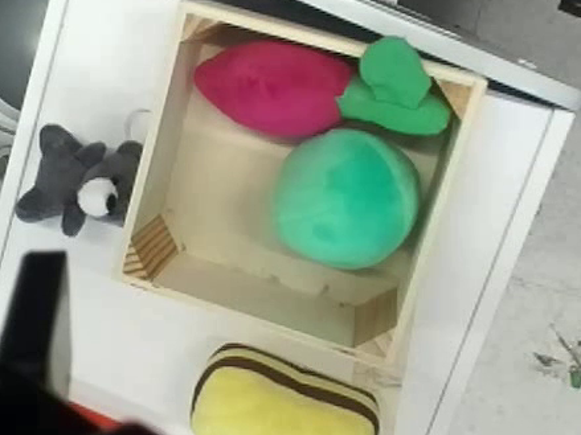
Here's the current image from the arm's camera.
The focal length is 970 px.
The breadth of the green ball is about 6 centimeters.
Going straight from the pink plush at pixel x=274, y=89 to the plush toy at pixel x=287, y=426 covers 16 centimeters.
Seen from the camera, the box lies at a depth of 49 centimeters.
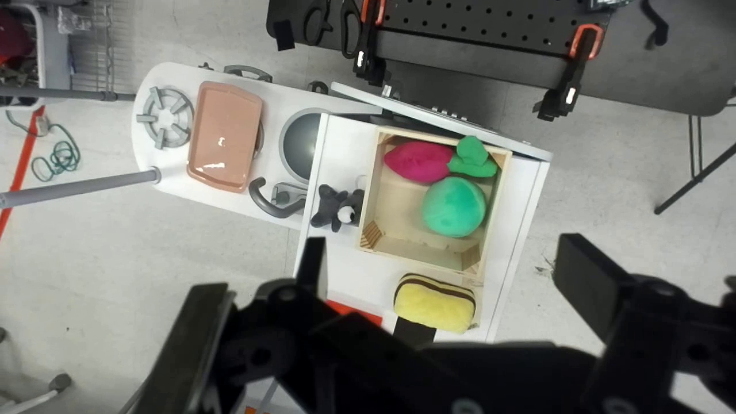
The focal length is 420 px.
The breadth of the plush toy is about 5 centimeters.
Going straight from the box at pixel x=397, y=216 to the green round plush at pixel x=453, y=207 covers 10 centimeters.
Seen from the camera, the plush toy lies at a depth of 46 centimeters.
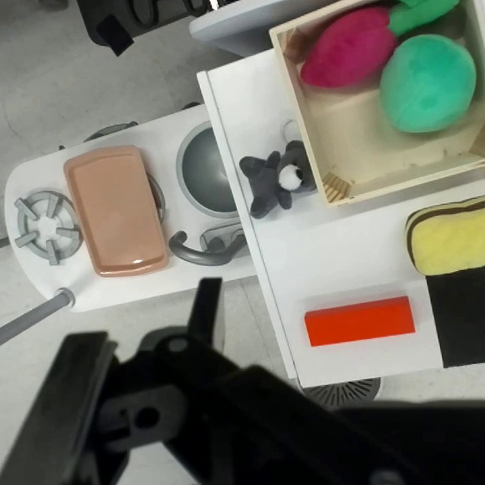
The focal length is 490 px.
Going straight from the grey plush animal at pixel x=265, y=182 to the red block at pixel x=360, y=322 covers 15 centimeters.
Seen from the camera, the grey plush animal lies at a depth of 40 centimeters.
